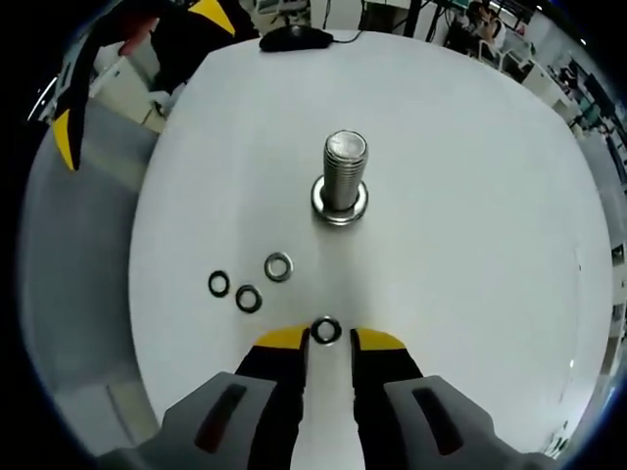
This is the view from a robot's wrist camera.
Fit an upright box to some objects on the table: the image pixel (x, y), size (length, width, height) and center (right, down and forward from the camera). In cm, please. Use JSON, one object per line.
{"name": "silver metal bolt", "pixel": [340, 197], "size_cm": [3.4, 2.6, 6.8], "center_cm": [1.4, -2.4, 11.0]}

